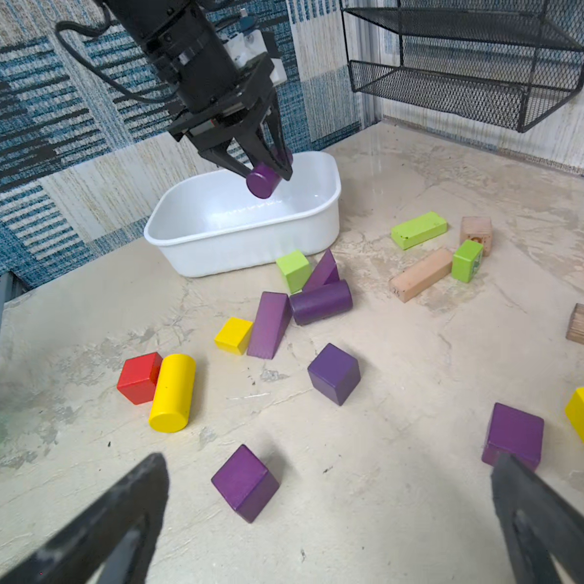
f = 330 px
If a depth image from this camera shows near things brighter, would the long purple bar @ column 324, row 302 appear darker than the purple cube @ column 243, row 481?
Yes.
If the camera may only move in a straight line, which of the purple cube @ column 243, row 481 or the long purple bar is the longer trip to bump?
The long purple bar.
